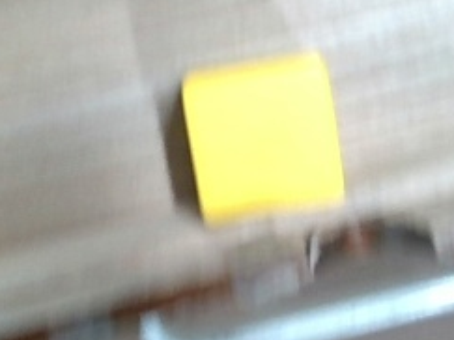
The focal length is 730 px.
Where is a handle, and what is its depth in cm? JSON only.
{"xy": [395, 288], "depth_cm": 27.4}
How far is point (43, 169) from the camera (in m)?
0.29
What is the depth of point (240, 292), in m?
0.24
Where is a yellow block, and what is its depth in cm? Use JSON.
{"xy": [262, 129], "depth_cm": 25.1}
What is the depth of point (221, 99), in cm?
25.1
